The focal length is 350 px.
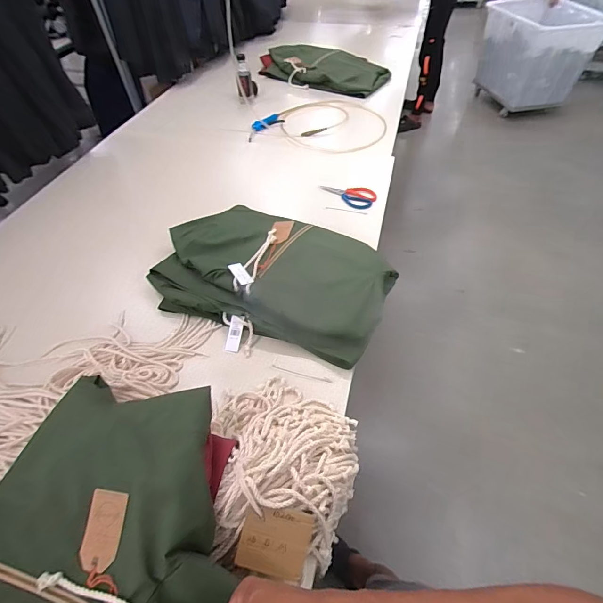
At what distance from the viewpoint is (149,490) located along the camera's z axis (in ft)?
1.649

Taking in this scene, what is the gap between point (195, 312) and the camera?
841 mm

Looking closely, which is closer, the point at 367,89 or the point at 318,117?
the point at 318,117

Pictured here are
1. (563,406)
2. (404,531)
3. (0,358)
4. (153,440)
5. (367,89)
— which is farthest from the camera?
(367,89)

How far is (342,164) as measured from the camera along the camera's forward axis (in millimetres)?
1338

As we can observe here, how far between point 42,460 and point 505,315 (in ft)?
5.885

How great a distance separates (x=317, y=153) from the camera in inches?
53.81

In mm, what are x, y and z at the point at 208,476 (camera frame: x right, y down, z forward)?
(-140, 265, 527)

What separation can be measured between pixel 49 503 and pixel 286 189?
3.772ft

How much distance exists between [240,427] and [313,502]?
0.631 ft

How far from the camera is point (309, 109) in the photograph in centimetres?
153.1

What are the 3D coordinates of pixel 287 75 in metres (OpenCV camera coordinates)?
(-0.069, -1.118, 1.728)

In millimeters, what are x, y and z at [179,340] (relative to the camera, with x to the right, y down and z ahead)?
(-280, 89, 799)

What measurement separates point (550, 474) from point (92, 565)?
147.6 centimetres

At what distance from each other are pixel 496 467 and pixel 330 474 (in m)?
1.134

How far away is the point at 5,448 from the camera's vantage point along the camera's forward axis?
625mm

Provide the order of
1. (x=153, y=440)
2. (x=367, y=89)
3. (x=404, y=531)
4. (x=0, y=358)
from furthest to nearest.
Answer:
(x=367, y=89)
(x=404, y=531)
(x=0, y=358)
(x=153, y=440)

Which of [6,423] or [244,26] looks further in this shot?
[244,26]

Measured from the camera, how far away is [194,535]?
0.477 metres

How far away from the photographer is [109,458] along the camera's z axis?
54.1cm

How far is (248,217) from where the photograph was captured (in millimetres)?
971

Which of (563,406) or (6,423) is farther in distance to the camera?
(563,406)

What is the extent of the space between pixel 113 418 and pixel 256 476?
0.835 feet
